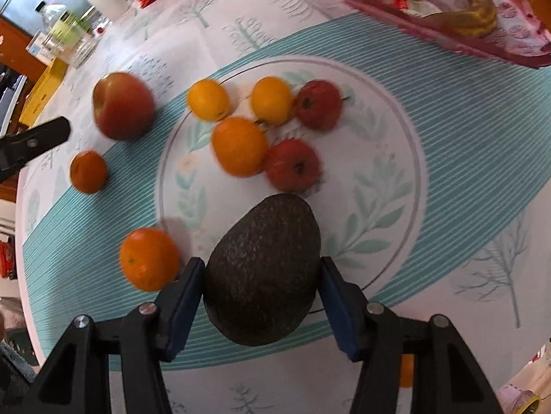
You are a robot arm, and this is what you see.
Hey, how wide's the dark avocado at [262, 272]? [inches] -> 2.1 inches or so.
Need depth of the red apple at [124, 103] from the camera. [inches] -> About 6.4 inches from the camera.
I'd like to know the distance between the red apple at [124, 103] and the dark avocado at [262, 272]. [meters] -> Roughly 0.171 meters.
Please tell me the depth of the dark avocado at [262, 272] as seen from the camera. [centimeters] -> 9.7 centimeters or so.
